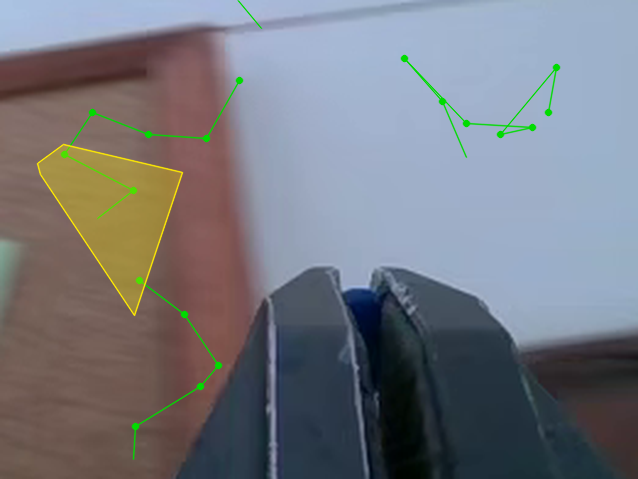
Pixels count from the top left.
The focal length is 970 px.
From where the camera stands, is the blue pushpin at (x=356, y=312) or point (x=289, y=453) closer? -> point (x=289, y=453)
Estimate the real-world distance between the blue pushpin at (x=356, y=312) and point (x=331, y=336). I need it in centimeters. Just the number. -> 1.0
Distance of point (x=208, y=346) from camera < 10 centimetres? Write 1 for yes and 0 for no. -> 0
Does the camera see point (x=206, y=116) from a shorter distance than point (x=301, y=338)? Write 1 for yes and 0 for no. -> 0
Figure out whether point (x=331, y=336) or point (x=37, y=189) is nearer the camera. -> point (x=331, y=336)
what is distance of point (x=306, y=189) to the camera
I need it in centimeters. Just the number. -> 22.1
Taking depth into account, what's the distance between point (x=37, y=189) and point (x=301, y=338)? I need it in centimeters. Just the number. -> 15.1
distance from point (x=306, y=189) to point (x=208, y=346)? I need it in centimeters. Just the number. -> 5.7
